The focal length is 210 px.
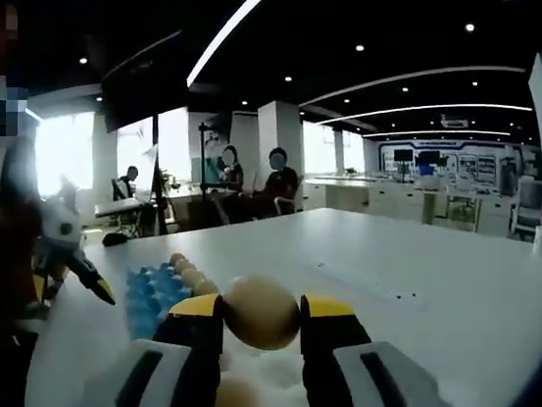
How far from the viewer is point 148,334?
18.6 cm

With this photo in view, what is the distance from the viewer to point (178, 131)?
4.311m

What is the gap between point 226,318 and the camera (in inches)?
3.74

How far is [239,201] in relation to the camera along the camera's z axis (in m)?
2.349

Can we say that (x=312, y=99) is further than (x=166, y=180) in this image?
Yes

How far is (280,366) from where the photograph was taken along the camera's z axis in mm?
159

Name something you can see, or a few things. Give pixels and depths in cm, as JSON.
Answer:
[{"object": "blue egg tray", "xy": [154, 298], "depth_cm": 25.1}, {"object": "white tray", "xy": [276, 378], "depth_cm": 14.4}]

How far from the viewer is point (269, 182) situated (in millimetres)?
2555

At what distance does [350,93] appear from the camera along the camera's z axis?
4147mm

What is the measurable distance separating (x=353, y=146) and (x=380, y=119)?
1.267 metres

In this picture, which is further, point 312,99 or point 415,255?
point 312,99

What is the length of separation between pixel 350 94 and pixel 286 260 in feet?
16.334

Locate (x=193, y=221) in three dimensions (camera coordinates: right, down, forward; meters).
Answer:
(-1.021, 0.237, 2.600)

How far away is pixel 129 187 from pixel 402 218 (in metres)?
3.550

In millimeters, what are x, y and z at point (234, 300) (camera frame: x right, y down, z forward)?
(-19, 51, 100)

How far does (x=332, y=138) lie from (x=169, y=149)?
14.708 feet

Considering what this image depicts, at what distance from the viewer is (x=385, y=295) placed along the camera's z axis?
30.7 cm

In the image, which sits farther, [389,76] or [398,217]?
[389,76]
